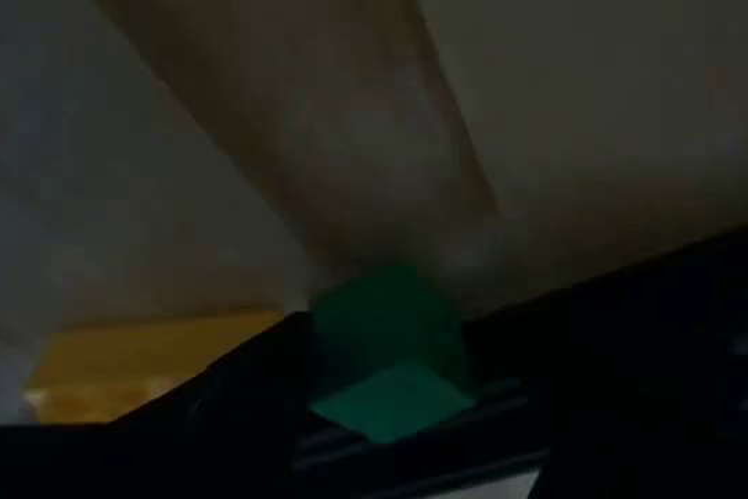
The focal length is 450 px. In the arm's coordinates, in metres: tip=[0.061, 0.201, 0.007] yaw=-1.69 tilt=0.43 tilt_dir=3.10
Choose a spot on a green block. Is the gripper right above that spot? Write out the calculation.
Green block: pixel (392, 387)
Where the gripper would land: (421, 329)
Error right in the picture ≈ -0.008 m
Error up in the picture ≈ -0.004 m
Picture right, in the arm's axes = (cos(yaw), sin(yaw)) = (cos(-1.69), sin(-1.69)) = (-0.119, -0.993)
Picture up, in the arm's axes = (-sin(yaw), cos(yaw)) = (0.993, -0.119)
Move = error right · picture right + error up · picture up = -0.008 · (-0.119, -0.993) + (-0.004) · (0.993, -0.119) = (-0.003, 0.008) m
Goal = tip + move = (0.061, 0.201) + (-0.003, 0.008) = (0.058, 0.209) m
Distance to move = √((-0.003)² + 0.008²) = 0.009 m
Lined up (within 0.02 m)? 0.009 < 0.02, so yes
